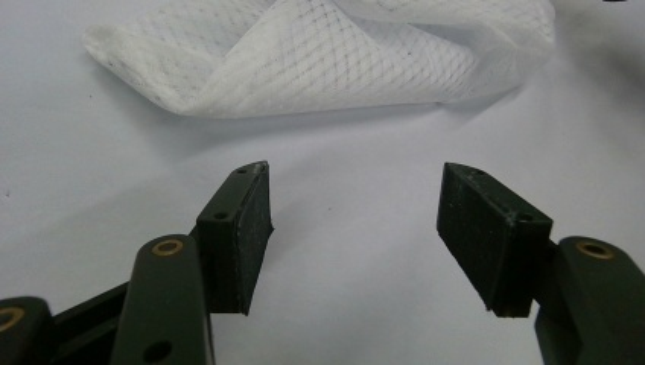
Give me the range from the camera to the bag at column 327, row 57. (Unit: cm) Around 14.7 centimeters.
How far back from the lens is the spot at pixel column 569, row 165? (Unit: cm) Somewhere near 21.6 centimeters.
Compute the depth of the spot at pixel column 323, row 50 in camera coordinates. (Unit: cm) 14.6 centimeters from the camera.
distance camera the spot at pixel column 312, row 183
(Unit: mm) Approximately 151 millimeters.
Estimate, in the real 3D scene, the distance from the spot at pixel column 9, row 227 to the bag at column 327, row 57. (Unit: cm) Approximately 13.4 centimeters.
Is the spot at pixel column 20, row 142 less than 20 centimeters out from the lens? yes
